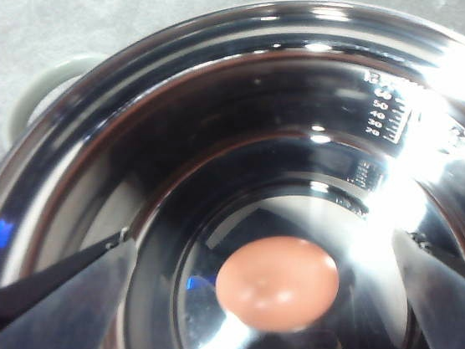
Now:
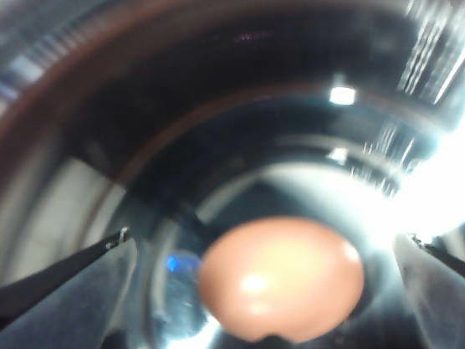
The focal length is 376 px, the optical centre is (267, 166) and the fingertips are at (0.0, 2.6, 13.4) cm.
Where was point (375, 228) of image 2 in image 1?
[351, 244]
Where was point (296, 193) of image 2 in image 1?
[289, 217]
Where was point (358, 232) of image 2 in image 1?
[337, 248]
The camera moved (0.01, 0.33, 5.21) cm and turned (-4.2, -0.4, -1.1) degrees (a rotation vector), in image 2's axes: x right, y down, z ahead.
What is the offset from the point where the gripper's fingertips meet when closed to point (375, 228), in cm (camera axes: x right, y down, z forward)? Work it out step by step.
Same point in image 1: (351, 244)
Lens distortion: small
Corrected for the turn = (351, 244) rotated by (4.2, 0.4, 1.1) degrees = (351, 217)
Disparity in x = 351 − 375 = -24 px
Pixels from centre = 351 − 267 = 84 px
Depth = (focal length × move right − pixels from centre × move ahead) ÷ disparity = (376 × 0.01 − 84 × 5.21) ÷ (-24) = (3.76 − 437.64) ÷ (-24) = -433.88 ÷ (-24) = 18.1 cm
Right of the camera = (x − centre x) × depth ÷ focal length = (375 − 267) × 18.1 ÷ 376 = 5.2 cm
Down from the camera = (y − centre y) × depth ÷ focal length = (228 − 166) × 18.1 ÷ 376 = 3.0 cm
Offset = (right, down, depth) − fingertips = (5.2, 3.0, 18.1) − (0.0, 2.6, 13.4) = (5.2, 0.4, 4.7) cm
Between the fingers? no
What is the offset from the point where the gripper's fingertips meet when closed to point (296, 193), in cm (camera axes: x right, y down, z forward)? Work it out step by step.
Same point in image 1: (289, 217)
Lens distortion: small
Corrected for the turn = (289, 217) rotated by (4.2, 0.4, 1.1) degrees = (291, 190)
Disparity in x = 291 − 296 = -5 px, too small to triangulate
Depth by eye ≈ 20.2 cm
Right of the camera = (x − centre x) × depth ÷ focal length = (296 − 267) × 20.2 ÷ 376 = 1.6 cm
Down from the camera = (y − centre y) × depth ÷ focal length = (193 − 166) × 20.2 ÷ 376 = 1.5 cm
Offset = (right, down, depth) − fingertips = (1.6, 1.5, 20.2) − (0.0, 2.6, 13.4) = (1.6, -1.1, 6.8) cm
Between the fingers? no
